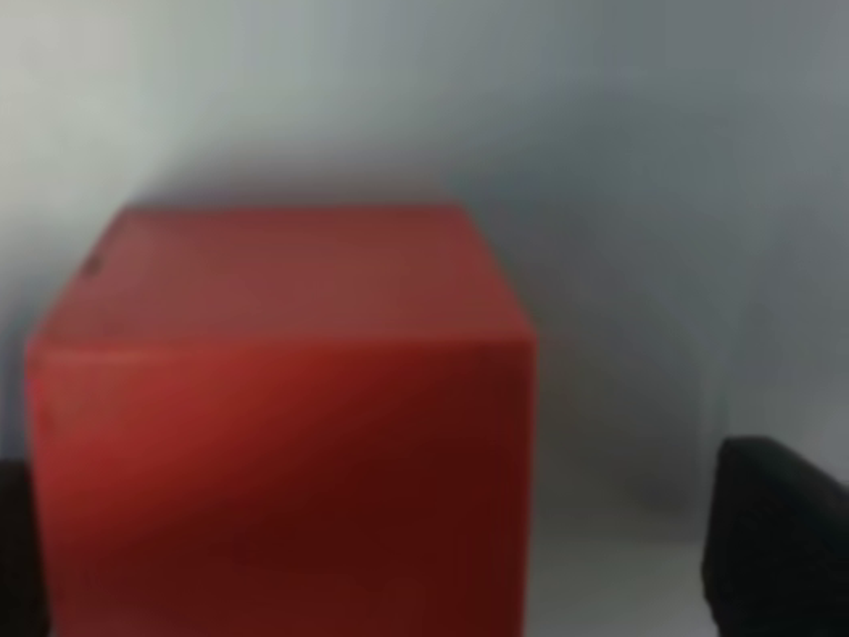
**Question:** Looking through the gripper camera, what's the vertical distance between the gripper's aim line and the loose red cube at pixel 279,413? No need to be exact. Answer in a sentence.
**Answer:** Measured in the wrist cam image, the loose red cube at pixel 279,413's vertical distance from the end effector's aim line is 28 mm up.

